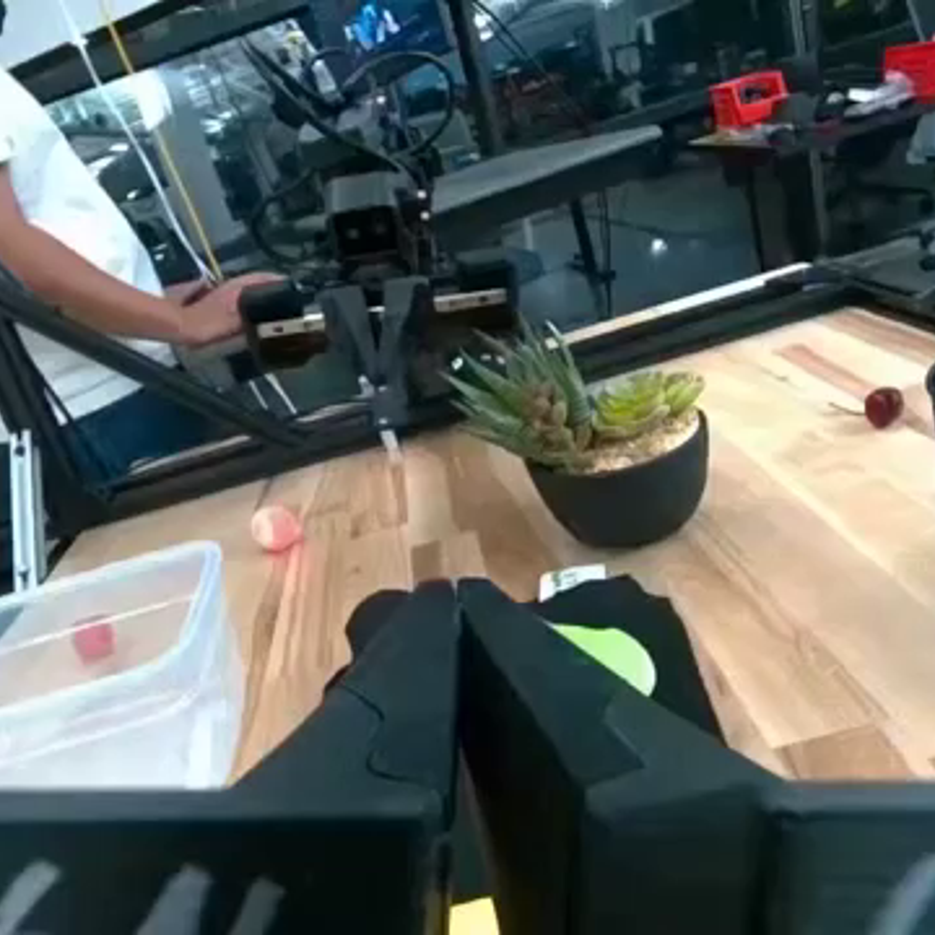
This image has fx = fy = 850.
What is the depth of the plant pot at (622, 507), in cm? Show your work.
Actual size ≈ 8.3 cm
Edge pixels: (555, 513), (704, 470)
Apparent size = √((704 - 555)² + (513 - 470)²) = 155 px
Depth = focal length · actual size / apparent size = 850 · 8.3 / 155 = 45.5 cm
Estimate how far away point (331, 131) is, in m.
0.59
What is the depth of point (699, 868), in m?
0.04
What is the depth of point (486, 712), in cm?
8.4
